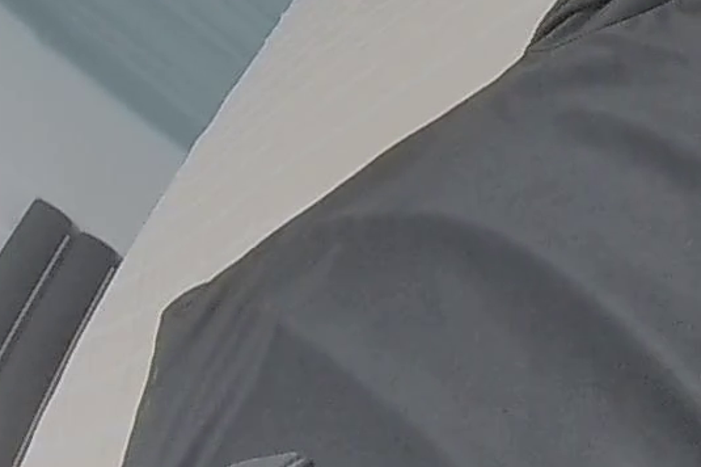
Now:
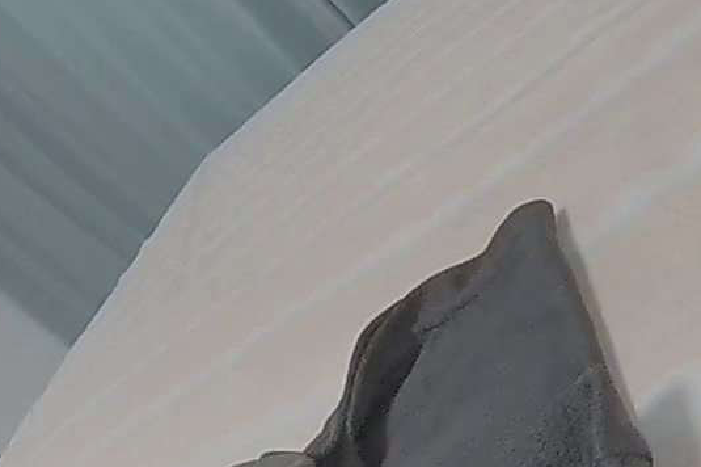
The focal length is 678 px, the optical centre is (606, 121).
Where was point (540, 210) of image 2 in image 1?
out of view
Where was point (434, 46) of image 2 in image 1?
out of view
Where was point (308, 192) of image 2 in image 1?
out of view
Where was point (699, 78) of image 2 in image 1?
out of view
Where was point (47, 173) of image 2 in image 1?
out of view
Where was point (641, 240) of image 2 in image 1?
out of view
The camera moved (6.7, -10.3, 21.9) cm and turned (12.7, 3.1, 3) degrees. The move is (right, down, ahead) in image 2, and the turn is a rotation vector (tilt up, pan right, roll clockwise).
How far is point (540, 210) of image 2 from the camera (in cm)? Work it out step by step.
Match in image 1: out of view, so can't triangulate
Estimated depth ≈ 21.6 cm
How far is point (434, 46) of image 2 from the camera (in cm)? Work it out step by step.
Match in image 1: out of view, so can't triangulate
Estimated depth ≈ 55.8 cm
